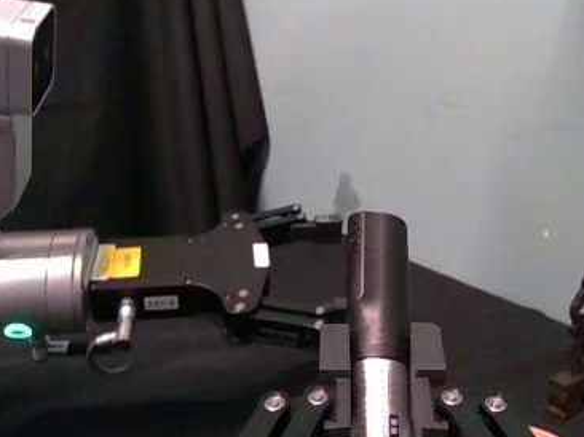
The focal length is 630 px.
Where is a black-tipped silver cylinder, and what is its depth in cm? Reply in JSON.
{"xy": [394, 429], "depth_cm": 13.9}
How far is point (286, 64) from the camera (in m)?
0.92
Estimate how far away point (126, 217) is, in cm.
97.4
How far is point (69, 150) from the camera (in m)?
0.91
